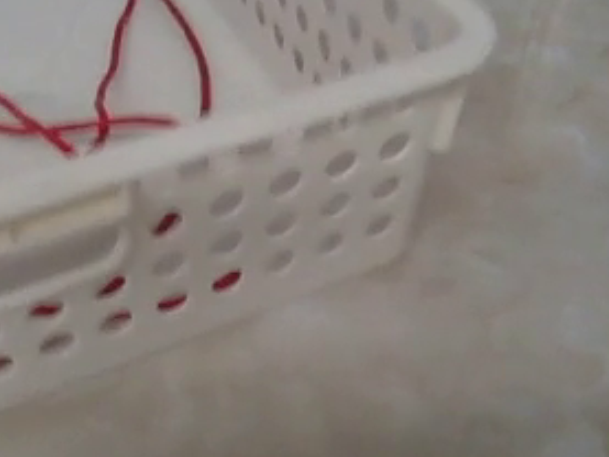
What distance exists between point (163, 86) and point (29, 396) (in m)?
0.128

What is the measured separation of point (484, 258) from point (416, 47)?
0.237 ft

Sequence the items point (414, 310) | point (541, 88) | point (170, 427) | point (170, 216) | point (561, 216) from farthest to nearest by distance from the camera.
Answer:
point (541, 88) > point (561, 216) > point (414, 310) > point (170, 427) > point (170, 216)

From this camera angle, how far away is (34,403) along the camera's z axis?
0.218 meters

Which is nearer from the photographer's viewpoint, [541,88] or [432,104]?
[432,104]

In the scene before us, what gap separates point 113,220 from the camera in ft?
0.558

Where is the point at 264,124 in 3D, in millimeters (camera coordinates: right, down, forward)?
(-8, -20, 170)

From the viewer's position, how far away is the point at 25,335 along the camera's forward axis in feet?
0.629

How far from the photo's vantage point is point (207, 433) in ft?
0.703

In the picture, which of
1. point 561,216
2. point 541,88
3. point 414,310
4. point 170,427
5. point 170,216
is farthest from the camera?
point 541,88

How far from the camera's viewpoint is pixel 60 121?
0.937 feet

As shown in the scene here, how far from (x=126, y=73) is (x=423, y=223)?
118 millimetres

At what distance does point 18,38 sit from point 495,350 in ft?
0.671

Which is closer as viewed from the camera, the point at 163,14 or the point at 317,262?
the point at 317,262

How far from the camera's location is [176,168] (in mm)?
171

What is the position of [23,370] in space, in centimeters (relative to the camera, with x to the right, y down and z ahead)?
(-6.6, 3.3, 20.1)

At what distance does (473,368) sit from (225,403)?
67mm

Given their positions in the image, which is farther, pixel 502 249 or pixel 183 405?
pixel 502 249

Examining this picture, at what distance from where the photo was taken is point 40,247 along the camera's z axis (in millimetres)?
163

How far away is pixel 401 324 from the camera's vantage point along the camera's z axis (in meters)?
0.240

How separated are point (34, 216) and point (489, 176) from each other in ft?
0.544

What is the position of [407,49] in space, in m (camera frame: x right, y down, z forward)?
(0.026, -0.045, 0.221)

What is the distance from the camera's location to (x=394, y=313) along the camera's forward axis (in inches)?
9.55
